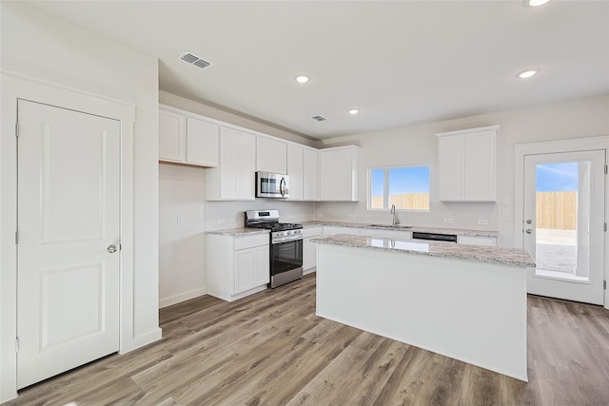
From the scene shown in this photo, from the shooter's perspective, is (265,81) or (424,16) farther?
(265,81)

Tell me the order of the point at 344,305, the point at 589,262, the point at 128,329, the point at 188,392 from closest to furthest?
the point at 188,392
the point at 128,329
the point at 344,305
the point at 589,262

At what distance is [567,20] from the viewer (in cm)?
210

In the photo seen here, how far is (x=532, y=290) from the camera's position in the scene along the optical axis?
159 inches

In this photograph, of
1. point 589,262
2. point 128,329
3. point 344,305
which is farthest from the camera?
point 589,262

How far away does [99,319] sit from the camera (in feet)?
7.65

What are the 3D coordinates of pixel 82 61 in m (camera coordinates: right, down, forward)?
(-1.78, -1.13, 2.23)

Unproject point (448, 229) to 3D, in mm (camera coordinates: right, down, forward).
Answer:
(2337, 432, 4527)

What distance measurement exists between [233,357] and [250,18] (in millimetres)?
2759

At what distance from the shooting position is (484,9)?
2000mm

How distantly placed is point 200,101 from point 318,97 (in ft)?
5.39

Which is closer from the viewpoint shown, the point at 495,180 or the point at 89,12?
the point at 89,12

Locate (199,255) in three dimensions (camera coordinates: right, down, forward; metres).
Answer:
(-1.49, 0.74, 3.95)

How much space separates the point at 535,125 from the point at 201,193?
4865 mm

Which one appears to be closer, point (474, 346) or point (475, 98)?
point (474, 346)

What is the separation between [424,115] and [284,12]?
10.4ft

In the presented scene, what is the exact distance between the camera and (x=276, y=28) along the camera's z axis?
2.23 metres

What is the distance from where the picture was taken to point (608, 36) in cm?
230

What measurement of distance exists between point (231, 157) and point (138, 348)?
2511mm

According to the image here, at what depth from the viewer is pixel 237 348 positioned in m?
2.56

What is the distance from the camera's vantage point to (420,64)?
2779 millimetres

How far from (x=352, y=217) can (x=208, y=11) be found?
174 inches

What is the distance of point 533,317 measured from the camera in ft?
10.7
